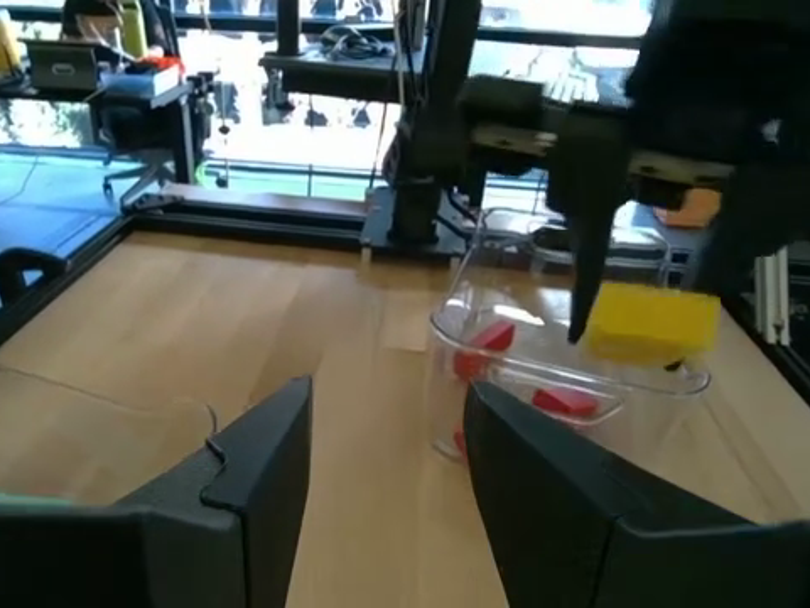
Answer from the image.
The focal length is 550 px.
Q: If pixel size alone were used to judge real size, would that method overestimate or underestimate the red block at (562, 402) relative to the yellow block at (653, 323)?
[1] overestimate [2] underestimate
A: [2]
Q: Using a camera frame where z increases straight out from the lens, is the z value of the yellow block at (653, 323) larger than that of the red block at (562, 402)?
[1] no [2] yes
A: [1]
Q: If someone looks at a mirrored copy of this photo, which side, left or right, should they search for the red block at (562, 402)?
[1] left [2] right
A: [1]
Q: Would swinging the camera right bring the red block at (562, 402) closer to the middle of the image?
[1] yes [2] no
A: [1]
